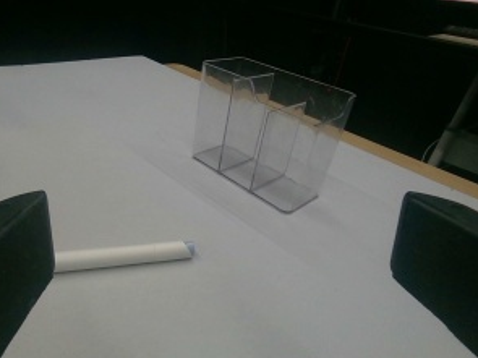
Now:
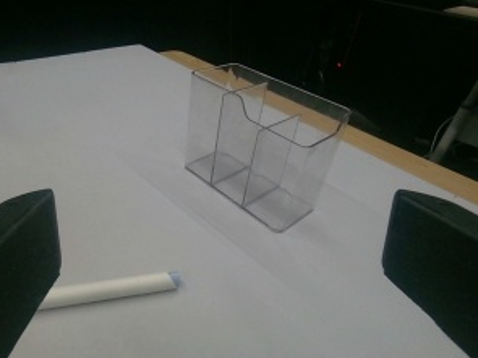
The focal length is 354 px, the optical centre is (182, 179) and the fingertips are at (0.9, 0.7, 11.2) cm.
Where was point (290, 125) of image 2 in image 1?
[297, 110]
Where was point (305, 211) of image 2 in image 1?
[311, 196]
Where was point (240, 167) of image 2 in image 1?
[247, 158]
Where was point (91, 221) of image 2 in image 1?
[103, 200]
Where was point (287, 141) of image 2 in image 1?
[296, 120]
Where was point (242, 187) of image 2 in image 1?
[249, 174]
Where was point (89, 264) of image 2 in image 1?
[103, 235]
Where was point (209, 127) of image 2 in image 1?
[218, 117]
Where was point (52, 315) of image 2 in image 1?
[68, 278]
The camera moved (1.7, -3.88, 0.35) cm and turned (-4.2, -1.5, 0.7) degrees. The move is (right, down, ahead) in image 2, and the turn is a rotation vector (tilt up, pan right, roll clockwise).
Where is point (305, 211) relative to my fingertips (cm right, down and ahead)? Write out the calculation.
Match in image 1: (311, 196)
Lens distortion: small
With the camera's turn undone = (311, 196) rotated by (4.2, 1.5, -0.7) degrees = (322, 168)
Disparity in y = 168 − 211 = -43 px
Pixels from centre = 168 − 179 = -11 px
Depth = (focal length × move down − pixels from centre × move ahead) / disparity = (354 × (-3.88) − (-11) × 0.35) / (-43) = (-1373.52 − (-3.85)) / (-43) = -1369.67 / (-43) = 31.9 cm
Right of the camera = (x − centre x) × depth / focal length = (305 − 182) × 31.9 / 354 = 11.1 cm
Down from the camera = (y − centre y) × depth / focal length = (211 − 179) × 31.9 / 354 = 2.9 cm
Offset = (right, down, depth) − fingertips = (11.1, 2.9, 31.9) − (0.9, 0.7, 11.2) = (10.2, 2.2, 20.7) cm
If I closed now, would that point be between the fingertips? no
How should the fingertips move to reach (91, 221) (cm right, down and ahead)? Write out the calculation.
Match in image 1: (103, 200)
Lens distortion: small
With the camera's turn undone = (103, 200) rotated by (4.2, 1.5, -0.7) degrees = (113, 175)
Disparity in y = 175 − 221 = -46 px
Pixels from centre = 175 − 179 = -4 px
Depth = (focal length × move down − pixels from centre × move ahead) / disparity = (354 × (-3.88) − (-4) × 0.35) / (-46) = (-1373.52 − (-1.4)) / (-46) = -1372.12 / (-46) = 29.8 cm
Right of the camera = (x − centre x) × depth / focal length = (91 − 182) × 29.8 / 354 = -7.7 cm
Down from the camera = (y − centre y) × depth / focal length = (221 − 179) × 29.8 / 354 = 3.5 cm
Offset = (right, down, depth) − fingertips = (-7.7, 3.5, 29.8) − (0.9, 0.7, 11.2) = (-8.6, 2.8, 18.6) cm
If I closed now, would that point be between the fingertips? no
